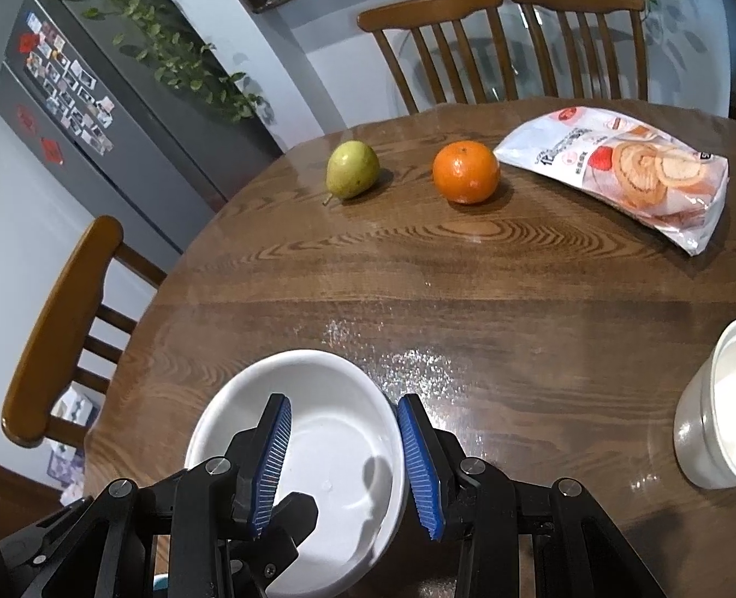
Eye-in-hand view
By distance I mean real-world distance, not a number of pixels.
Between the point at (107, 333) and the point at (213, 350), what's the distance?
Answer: Looks like 159.1 cm.
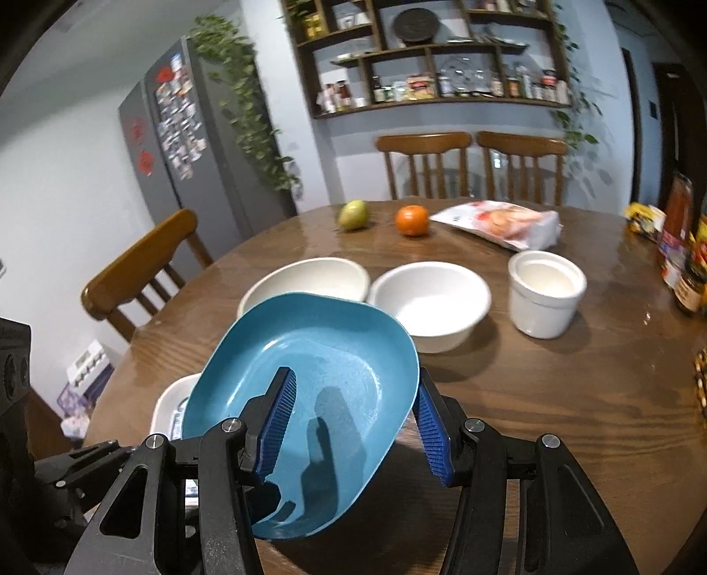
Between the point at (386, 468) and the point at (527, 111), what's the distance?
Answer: Looks like 147.4 cm.
